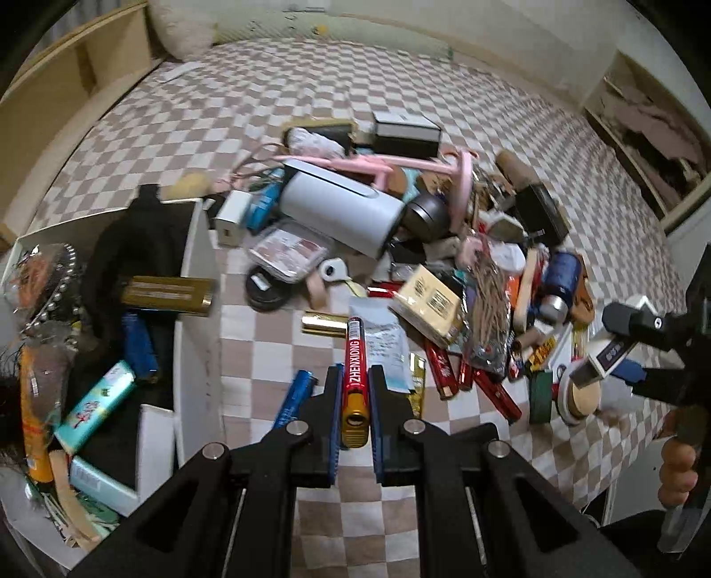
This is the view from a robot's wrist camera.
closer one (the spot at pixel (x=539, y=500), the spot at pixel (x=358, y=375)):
spot at pixel (x=539, y=500)
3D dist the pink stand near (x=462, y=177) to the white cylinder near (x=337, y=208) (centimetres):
12.6
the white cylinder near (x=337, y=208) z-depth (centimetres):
24.4
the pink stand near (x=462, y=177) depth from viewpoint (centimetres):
22.9
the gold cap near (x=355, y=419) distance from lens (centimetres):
9.6
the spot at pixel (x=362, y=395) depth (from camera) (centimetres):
10.2
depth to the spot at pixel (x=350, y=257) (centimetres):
29.0
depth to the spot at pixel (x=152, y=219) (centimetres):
15.6
